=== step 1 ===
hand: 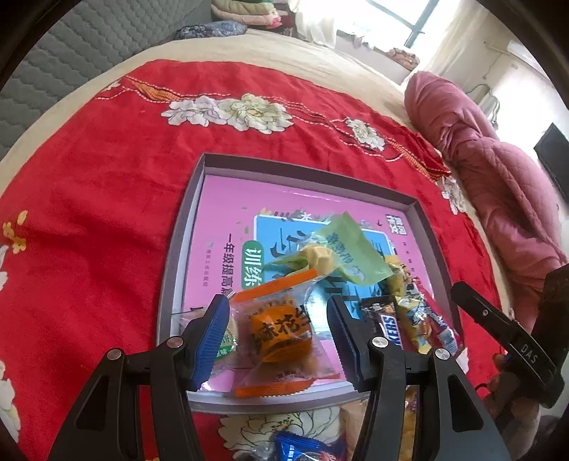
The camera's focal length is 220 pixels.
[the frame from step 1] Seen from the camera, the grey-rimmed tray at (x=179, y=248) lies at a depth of 159 mm.
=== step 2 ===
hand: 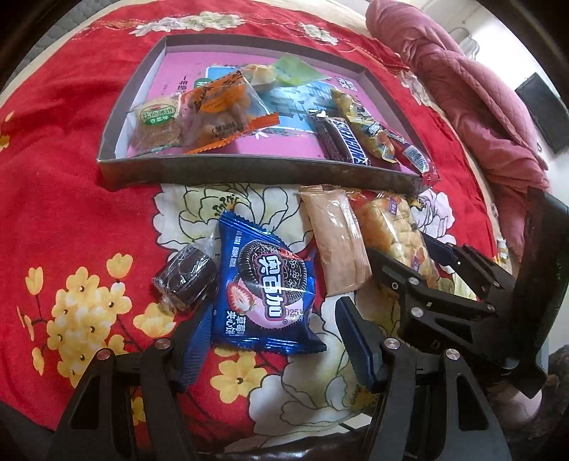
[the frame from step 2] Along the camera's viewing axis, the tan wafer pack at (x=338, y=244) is 138 mm out.
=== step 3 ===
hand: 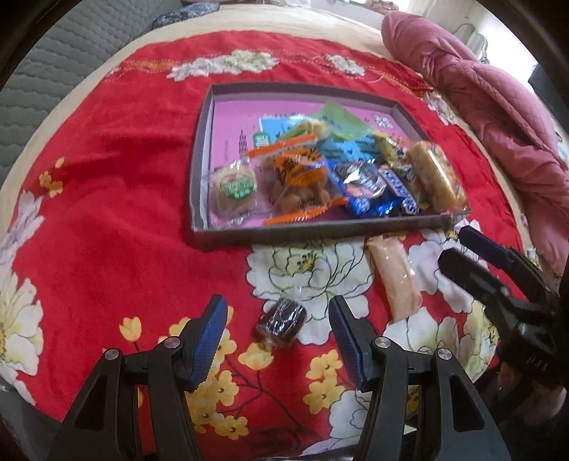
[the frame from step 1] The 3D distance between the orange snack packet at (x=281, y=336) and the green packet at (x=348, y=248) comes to 109 mm.
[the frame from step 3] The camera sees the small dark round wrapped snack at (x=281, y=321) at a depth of 136 mm.
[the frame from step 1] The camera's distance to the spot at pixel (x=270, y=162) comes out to 225 mm.
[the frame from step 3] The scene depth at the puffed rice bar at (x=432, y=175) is 178 mm.
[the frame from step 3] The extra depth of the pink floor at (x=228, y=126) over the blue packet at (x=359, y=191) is 53 mm.
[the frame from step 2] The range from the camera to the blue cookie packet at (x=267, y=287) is 110 mm.
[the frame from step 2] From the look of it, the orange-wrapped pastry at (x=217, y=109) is 116 mm from the camera.
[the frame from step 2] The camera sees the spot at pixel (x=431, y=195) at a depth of 215 mm.
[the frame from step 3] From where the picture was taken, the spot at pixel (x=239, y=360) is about 132 mm away.
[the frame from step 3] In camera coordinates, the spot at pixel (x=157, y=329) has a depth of 129 mm.
